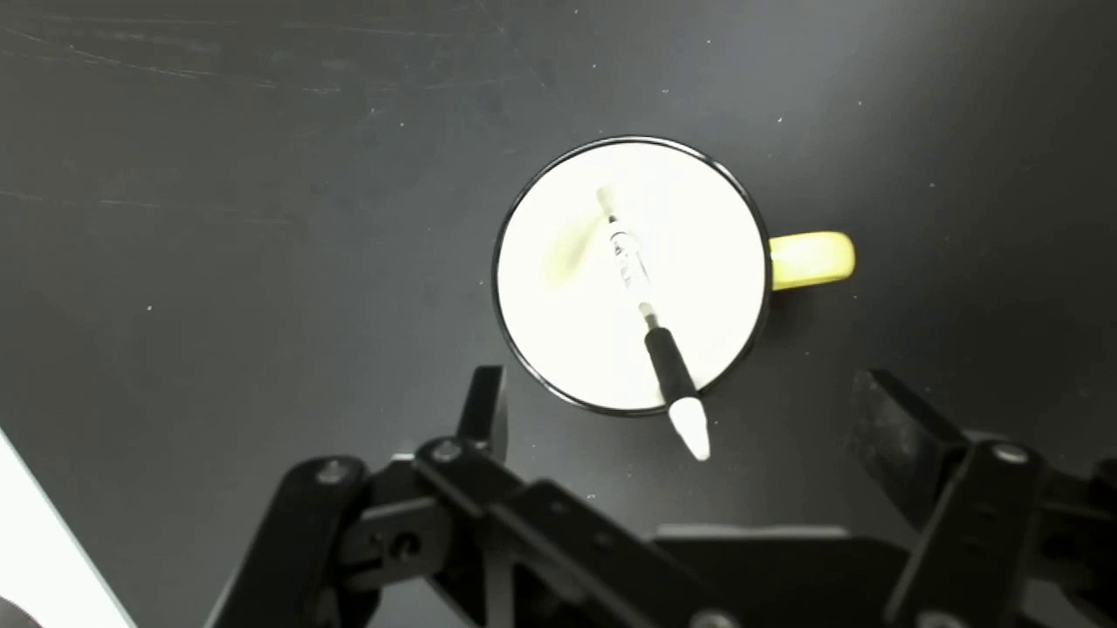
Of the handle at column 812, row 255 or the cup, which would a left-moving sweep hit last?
The cup
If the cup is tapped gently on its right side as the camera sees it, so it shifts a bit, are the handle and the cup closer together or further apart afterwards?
Further apart
